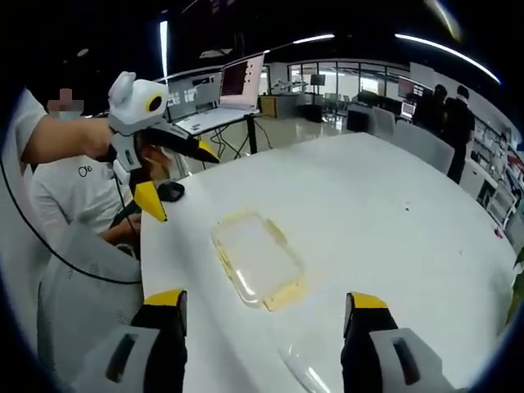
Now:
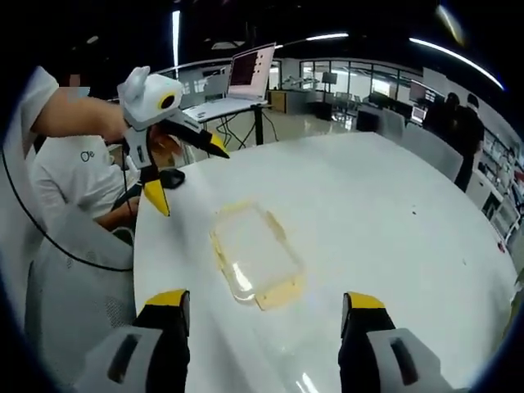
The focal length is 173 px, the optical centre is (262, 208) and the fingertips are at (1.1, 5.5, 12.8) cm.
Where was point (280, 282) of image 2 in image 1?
[285, 284]
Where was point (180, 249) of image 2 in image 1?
[186, 260]
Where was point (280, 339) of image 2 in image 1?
[285, 338]
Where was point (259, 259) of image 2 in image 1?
[263, 264]
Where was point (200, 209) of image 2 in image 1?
[202, 220]
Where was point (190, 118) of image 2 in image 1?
[178, 127]
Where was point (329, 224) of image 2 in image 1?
[326, 227]
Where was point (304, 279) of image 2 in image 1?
[306, 280]
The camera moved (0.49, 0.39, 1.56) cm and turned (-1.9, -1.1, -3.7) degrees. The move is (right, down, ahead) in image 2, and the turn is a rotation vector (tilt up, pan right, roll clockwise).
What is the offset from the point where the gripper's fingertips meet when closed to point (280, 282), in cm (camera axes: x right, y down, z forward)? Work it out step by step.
Same point in image 1: (285, 284)
Lens distortion: small
With the camera's turn undone = (285, 284) rotated by (1.9, 1.1, 3.7) degrees = (283, 279)
Parallax in x = 283 − 280 = 3 px, too small to triangulate
Depth by eye ≈ 21.8 cm
Right of the camera ≈ 2.5 cm
Down from the camera ≈ 10.1 cm
From the fingertips = (right, down, depth) − fingertips = (2.5, 10.1, 21.8) − (1.1, 5.5, 12.8) = (1.4, 4.6, 9.0) cm
Between the fingers? no
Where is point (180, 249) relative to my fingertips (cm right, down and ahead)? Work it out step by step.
Same point in image 1: (186, 260)
Lens distortion: small
With the camera's turn undone = (186, 260) rotated by (1.9, 1.1, 3.7) degrees = (188, 249)
Parallax in x = 188 − 180 = 8 px, too small to triangulate
Depth by eye ≈ 26.4 cm
Right of the camera ≈ -13.9 cm
Down from the camera ≈ 7.0 cm
From the fingertips = (right, down, depth) − fingertips = (-13.9, 7.0, 26.4) − (1.1, 5.5, 12.8) = (-15.0, 1.5, 13.6) cm
Between the fingers? no
